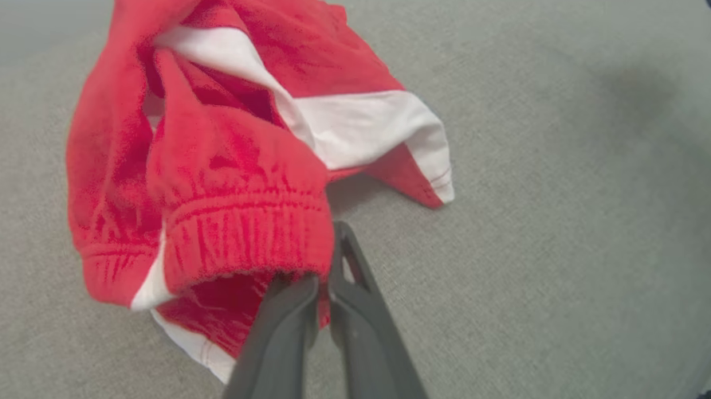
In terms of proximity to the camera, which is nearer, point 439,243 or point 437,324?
point 437,324

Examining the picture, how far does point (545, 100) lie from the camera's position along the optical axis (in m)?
0.292

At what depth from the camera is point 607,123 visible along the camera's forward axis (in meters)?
0.287

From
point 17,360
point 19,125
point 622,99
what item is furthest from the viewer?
point 622,99

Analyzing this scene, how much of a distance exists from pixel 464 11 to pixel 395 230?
24.4 cm

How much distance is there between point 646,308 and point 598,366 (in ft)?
0.161

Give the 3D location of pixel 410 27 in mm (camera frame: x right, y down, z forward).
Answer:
(47, -147, 337)

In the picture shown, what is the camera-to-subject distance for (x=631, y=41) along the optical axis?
35.1 cm

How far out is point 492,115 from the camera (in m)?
0.278

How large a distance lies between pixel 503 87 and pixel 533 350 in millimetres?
187

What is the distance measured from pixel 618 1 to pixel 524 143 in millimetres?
256

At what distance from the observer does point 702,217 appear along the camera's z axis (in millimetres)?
256

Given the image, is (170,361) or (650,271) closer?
(170,361)

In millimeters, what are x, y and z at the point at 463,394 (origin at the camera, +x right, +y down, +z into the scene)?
(51, 92, 184)

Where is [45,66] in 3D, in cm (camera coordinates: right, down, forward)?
(-25.7, -11.1, 30.3)

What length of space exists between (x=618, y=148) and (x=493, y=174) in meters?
0.100

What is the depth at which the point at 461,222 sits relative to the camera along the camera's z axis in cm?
22.9

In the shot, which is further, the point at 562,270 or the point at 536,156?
the point at 536,156

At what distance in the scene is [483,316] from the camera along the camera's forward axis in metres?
0.204

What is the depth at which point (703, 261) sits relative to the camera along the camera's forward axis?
239 mm

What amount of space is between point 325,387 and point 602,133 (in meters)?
0.251

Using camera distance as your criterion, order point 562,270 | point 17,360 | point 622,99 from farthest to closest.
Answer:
point 622,99 → point 562,270 → point 17,360

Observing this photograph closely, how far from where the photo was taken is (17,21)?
1.648ft
